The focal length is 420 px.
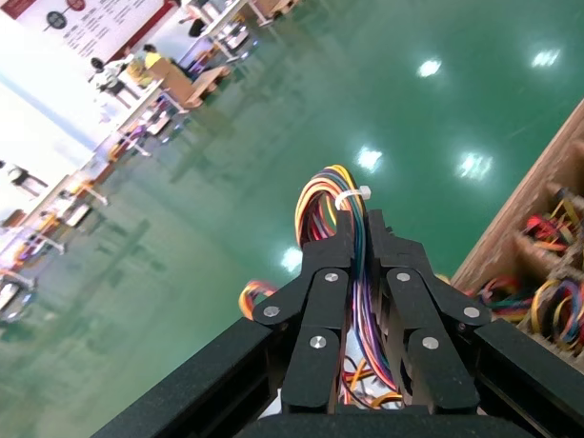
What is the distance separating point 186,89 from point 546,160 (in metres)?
5.546

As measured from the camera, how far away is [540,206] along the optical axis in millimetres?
512

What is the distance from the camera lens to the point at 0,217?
5.214 metres

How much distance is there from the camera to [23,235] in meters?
5.268

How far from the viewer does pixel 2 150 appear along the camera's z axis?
17.074 feet

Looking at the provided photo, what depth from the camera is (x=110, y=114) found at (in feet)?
18.933

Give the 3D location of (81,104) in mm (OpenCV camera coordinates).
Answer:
(-2684, -1475, 5632)

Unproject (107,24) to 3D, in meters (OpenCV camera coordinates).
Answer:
(-2.374, -2.526, 5.644)

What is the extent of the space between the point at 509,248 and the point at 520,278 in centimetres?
4.7

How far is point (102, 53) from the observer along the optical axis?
5663 millimetres

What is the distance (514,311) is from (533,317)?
1.13 inches

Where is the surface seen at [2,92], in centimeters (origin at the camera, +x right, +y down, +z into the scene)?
(-332.8, -146.1, 516.6)

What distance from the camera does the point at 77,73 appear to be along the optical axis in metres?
5.561

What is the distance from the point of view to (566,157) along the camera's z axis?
521 mm

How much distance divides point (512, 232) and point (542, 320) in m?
0.123

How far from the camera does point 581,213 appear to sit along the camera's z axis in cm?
47.2

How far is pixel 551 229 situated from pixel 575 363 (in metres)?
0.163

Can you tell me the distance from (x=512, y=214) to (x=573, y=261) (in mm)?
98
